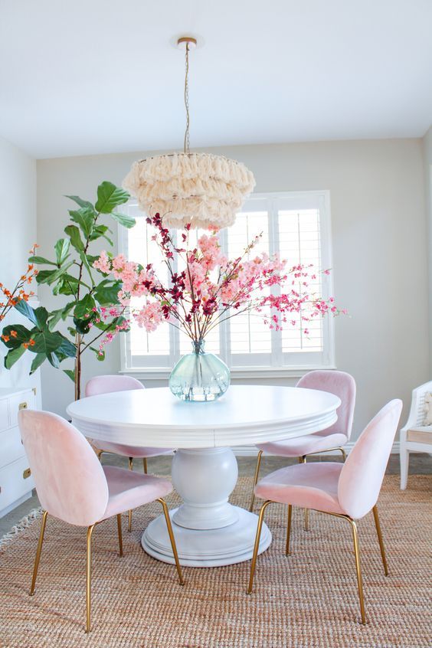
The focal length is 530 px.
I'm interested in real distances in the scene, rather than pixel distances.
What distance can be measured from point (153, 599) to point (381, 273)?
10.8 ft

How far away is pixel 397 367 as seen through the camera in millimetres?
4500

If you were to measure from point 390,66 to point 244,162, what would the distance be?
64.7 inches

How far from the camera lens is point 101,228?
3.82 m

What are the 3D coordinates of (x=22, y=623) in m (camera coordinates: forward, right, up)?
(1.99, -0.73, -1.13)

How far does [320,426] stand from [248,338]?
94.4 inches

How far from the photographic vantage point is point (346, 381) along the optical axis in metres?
3.07

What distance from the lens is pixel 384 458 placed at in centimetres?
204

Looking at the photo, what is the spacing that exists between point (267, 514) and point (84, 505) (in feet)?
4.81

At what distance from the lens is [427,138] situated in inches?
171

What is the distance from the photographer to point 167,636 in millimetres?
1893

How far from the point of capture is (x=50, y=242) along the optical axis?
15.7 ft

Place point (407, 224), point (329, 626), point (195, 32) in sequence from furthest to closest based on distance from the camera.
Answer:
point (407, 224) → point (195, 32) → point (329, 626)

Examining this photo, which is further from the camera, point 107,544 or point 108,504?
point 107,544

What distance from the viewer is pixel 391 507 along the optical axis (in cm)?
314

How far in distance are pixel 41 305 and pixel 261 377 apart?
2110 millimetres

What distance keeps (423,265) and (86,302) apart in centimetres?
280

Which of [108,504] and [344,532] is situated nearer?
[108,504]

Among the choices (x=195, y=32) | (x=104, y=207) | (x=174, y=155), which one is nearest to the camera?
(x=174, y=155)

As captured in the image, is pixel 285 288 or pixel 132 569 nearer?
pixel 132 569

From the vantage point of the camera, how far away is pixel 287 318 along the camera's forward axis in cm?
440

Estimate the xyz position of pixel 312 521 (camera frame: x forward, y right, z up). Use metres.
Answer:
(2.95, 0.54, -1.10)

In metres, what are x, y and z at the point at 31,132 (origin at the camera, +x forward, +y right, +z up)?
(4.17, -1.46, 1.50)
